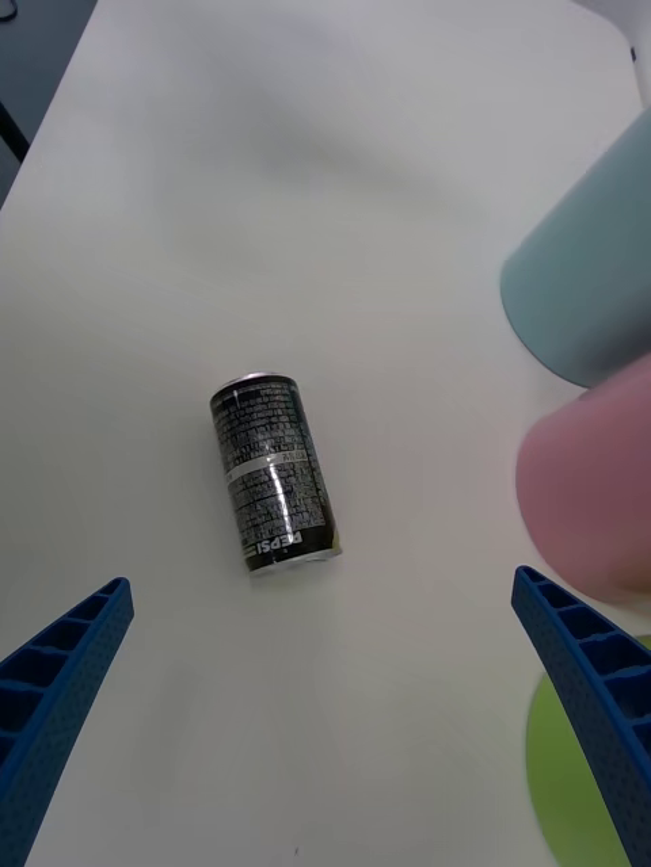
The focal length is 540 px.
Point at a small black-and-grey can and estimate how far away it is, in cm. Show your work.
Position in the image: (273, 474)
Edges: (250, 375), (294, 561)
Apparent span = √((294 - 250)² + (561 - 375)²) = 191 px
Actual span ≈ 10.1 cm
Depth = focal length · actual span / apparent span = 540 · 10.1 / 191 = 28.6 cm
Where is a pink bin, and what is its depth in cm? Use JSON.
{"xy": [594, 485], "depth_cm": 31.7}
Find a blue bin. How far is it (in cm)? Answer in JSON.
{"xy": [587, 268], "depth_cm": 36.9}
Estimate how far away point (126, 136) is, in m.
0.383
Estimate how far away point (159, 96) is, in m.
0.407
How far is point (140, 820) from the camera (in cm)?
24.2
